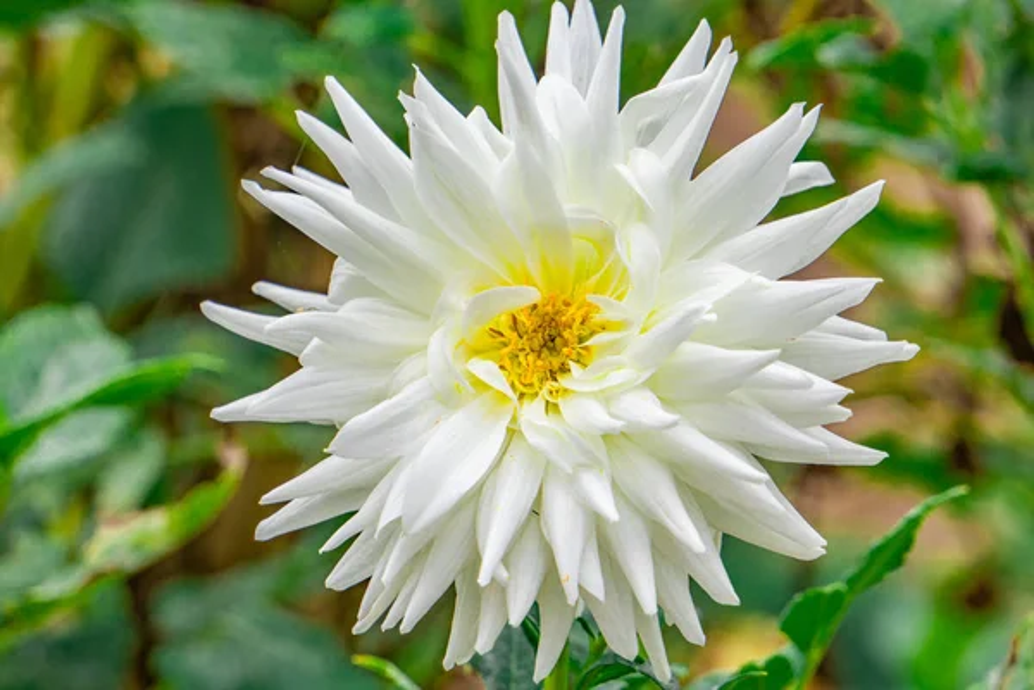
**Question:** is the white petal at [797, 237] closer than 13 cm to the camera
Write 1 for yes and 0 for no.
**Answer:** 0

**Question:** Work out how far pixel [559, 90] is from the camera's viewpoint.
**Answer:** 30.9 cm

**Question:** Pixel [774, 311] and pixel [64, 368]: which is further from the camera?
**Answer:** pixel [64, 368]

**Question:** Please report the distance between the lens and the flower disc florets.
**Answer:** 31.9 cm

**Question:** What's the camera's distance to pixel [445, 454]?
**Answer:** 29.3 cm

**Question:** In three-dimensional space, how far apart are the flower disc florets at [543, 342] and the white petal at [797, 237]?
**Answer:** 4.7 cm

